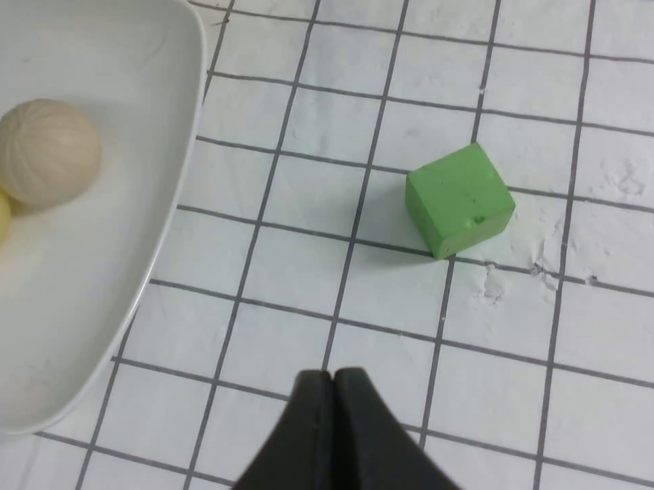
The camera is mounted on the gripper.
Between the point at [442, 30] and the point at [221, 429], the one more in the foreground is the point at [221, 429].
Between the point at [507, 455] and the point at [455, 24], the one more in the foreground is the point at [507, 455].
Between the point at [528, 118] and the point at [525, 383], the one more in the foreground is the point at [525, 383].
